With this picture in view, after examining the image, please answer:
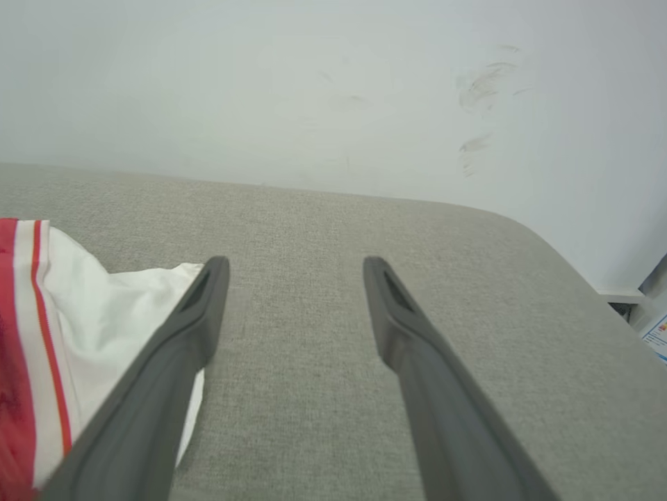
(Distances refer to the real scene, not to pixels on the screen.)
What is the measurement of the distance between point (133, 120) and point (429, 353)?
0.602m

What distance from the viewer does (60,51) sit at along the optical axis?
44.3 centimetres

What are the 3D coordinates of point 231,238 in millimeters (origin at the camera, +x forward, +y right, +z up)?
(285, -88, 11)

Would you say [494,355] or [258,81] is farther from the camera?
[258,81]

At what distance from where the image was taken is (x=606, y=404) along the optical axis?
0.226 meters

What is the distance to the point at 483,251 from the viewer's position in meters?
0.350

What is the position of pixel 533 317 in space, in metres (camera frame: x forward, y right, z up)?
(0.281, 0.155, -0.052)

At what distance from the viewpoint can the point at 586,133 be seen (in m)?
0.601

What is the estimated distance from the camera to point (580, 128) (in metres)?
0.594

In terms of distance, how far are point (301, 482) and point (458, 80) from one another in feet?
1.839

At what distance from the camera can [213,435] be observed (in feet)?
0.530

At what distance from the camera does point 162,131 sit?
0.527 metres

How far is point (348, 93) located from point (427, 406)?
20.88 inches

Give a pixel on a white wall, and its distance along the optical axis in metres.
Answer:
(267, 83), 0.503 metres

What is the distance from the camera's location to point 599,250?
2.482 ft

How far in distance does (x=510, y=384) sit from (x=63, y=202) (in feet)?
1.282

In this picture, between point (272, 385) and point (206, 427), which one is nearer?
point (206, 427)
